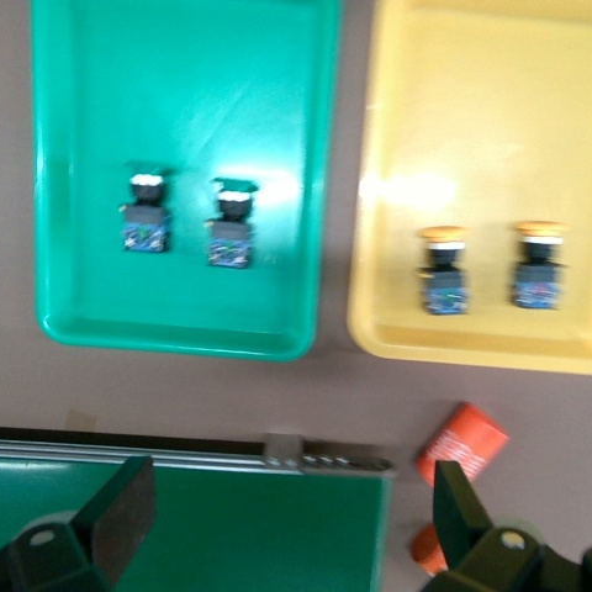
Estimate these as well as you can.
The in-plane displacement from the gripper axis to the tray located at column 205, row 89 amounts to 0.097 meters to the left and 0.214 meters up.
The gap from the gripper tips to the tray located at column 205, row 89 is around 0.371 meters.
